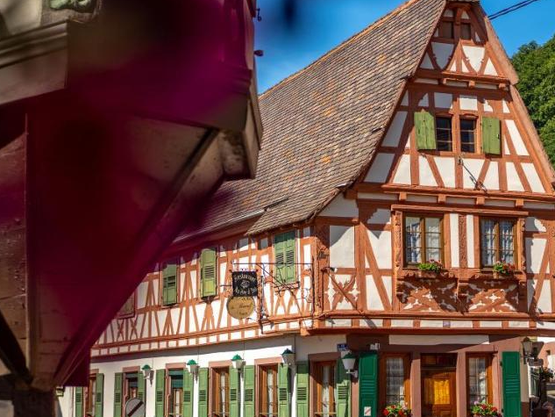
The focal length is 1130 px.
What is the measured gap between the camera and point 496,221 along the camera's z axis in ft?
76.5

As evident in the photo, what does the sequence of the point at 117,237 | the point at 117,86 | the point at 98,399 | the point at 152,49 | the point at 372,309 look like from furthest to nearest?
1. the point at 98,399
2. the point at 372,309
3. the point at 117,237
4. the point at 117,86
5. the point at 152,49

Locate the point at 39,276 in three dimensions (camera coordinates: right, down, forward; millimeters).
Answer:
(-1428, 404, 6931)

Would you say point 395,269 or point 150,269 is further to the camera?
point 395,269

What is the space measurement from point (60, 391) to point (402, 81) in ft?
45.3

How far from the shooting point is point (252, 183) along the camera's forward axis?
93.7ft

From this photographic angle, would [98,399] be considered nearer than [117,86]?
No

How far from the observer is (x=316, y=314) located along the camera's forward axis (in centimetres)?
2200

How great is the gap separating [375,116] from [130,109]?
18627 millimetres

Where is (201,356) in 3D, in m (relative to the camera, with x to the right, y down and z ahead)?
(-1.83, 3.58, 27.69)

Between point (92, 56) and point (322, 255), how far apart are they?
16809 millimetres

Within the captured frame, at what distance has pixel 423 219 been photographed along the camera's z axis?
2299 centimetres

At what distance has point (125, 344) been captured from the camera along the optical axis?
32.1m

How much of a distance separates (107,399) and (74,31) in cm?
2822

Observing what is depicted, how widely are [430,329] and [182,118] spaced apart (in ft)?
54.4

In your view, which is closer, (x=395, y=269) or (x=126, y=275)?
(x=126, y=275)

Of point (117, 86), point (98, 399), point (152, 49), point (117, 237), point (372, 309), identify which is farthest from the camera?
point (98, 399)

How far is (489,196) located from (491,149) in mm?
1049

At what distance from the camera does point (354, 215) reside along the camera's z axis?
2257 centimetres

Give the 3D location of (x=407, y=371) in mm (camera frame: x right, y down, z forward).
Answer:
(2567, 3220, 22367)

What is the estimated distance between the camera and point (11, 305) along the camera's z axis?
6.99 meters

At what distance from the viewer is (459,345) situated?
22.6 metres

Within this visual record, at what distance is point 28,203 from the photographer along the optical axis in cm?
659
